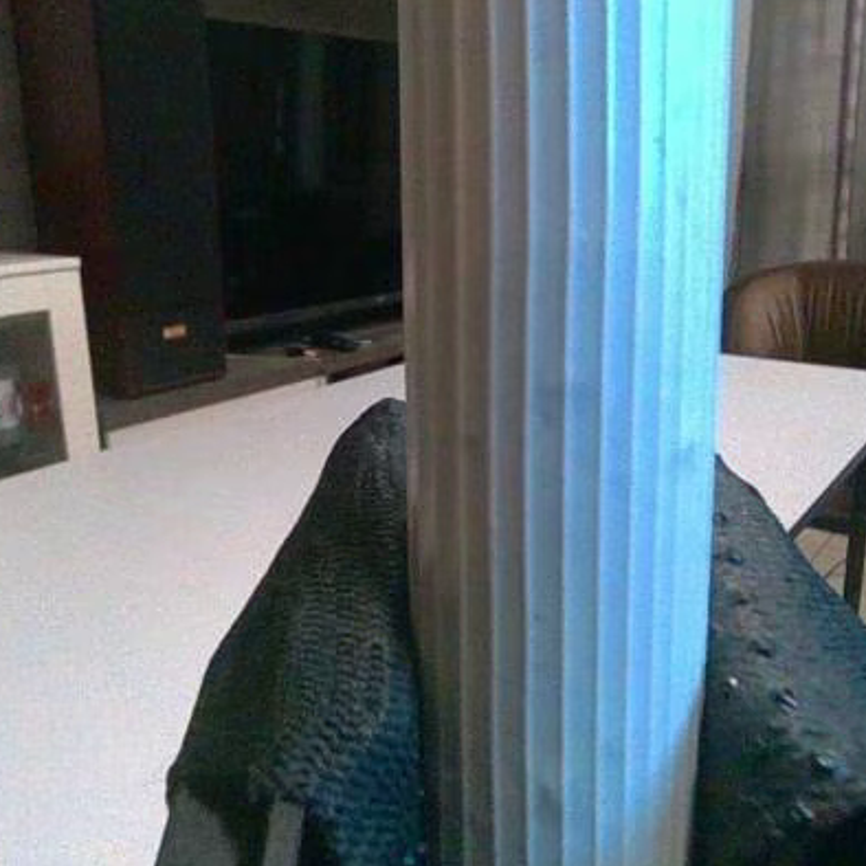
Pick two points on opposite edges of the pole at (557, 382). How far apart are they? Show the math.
True size ≈ 2.2 cm
Edge pixels: (407, 382), (715, 382)
Apparent size = 715 - 407 = 308 px
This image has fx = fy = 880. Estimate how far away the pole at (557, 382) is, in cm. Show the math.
Depth = focal length * true size / apparent size = 880 * 2.2 / 308 = 6.3 cm
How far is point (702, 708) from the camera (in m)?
0.063
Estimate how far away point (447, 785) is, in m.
0.063
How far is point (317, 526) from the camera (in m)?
0.071
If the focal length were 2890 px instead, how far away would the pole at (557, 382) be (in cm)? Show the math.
Depth = focal length * true size / apparent size = 2890 * 2.2 / 308 = 20.6 cm
